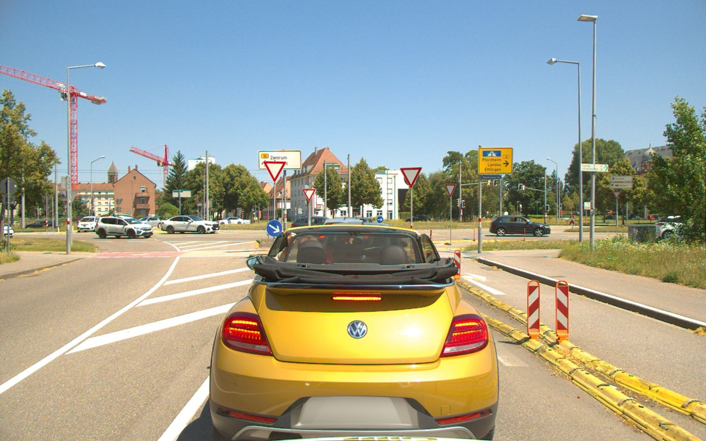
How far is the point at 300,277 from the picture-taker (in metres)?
3.63

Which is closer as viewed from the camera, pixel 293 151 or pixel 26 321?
pixel 26 321

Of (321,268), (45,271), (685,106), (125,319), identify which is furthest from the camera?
(685,106)

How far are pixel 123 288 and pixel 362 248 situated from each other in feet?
33.9

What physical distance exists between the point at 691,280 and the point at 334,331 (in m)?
11.7

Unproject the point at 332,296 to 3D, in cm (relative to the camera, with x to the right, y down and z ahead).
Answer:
(-15, 44, 346)

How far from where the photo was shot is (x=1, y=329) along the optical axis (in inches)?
340

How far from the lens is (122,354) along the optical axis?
6.72 m

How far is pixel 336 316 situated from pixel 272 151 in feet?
73.8

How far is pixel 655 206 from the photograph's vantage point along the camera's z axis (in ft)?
80.1

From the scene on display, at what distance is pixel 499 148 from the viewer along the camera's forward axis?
25.7 meters

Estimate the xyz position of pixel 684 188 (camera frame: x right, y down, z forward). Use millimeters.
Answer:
(13073, -1084, 23833)

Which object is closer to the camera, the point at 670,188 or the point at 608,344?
the point at 608,344

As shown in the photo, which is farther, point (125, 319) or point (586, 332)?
point (125, 319)

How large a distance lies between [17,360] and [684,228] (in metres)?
24.4

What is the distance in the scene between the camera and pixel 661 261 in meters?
15.8

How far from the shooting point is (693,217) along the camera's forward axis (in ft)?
80.5

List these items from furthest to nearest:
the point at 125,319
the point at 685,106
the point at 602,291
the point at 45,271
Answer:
1. the point at 685,106
2. the point at 45,271
3. the point at 602,291
4. the point at 125,319

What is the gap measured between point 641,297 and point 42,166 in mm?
34250

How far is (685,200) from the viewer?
2352cm

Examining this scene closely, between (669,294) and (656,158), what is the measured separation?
49.6 ft

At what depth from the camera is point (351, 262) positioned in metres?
4.65

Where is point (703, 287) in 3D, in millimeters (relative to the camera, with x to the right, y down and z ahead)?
(6930, 1357, 11928)
